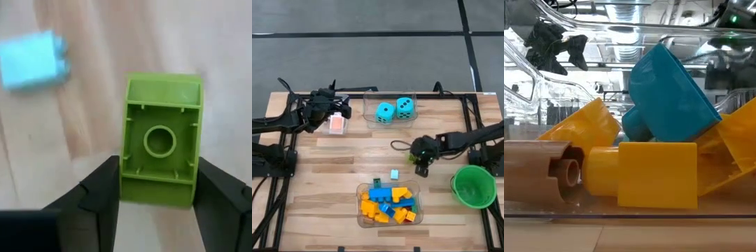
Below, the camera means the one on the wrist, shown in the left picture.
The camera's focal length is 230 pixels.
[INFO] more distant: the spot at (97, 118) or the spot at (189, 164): the spot at (97, 118)
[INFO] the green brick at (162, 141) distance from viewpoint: 0.096 m
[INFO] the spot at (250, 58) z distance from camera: 0.149 m
